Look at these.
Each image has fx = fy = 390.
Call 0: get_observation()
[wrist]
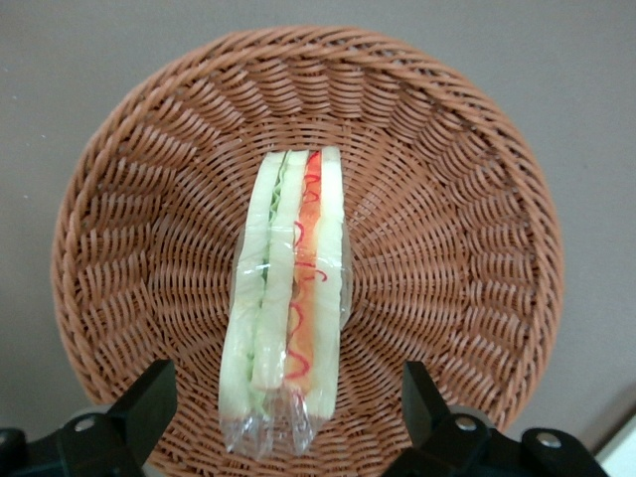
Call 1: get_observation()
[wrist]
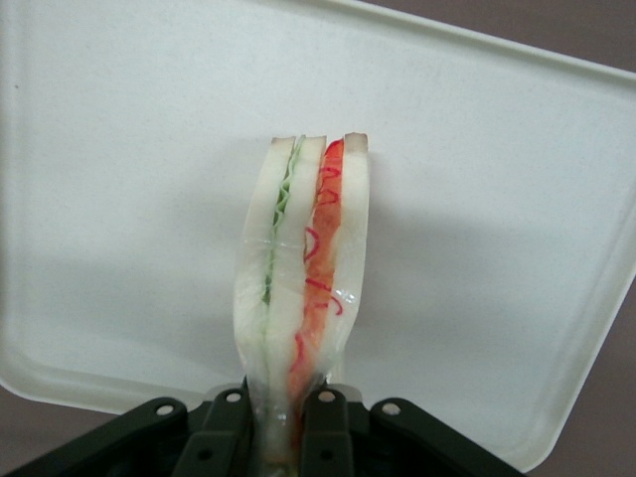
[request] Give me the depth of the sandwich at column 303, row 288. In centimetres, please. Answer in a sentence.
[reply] From the viewpoint of this photo, the sandwich at column 303, row 288 is 13.8 centimeters away.
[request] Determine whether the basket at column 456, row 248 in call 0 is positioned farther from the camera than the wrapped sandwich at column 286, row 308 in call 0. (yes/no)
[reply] yes
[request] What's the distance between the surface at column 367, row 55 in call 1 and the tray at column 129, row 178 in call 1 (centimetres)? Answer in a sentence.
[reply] The surface at column 367, row 55 in call 1 and the tray at column 129, row 178 in call 1 are 14.9 centimeters apart.
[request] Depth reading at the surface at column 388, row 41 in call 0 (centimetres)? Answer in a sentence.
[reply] The surface at column 388, row 41 in call 0 has a depth from the camera of 19.4 centimeters.
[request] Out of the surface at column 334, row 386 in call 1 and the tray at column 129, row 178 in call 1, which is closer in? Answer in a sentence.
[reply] In the comparison between the surface at column 334, row 386 in call 1 and the tray at column 129, row 178 in call 1, the closer to the camera is the surface at column 334, row 386 in call 1.
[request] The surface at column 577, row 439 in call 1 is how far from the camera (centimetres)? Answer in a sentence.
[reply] Measured from the camera, the surface at column 577, row 439 in call 1 is 27.4 centimeters away.
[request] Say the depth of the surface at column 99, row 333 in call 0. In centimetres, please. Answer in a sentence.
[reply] From where the picture was taken, the surface at column 99, row 333 in call 0 is about 23.6 centimeters away.
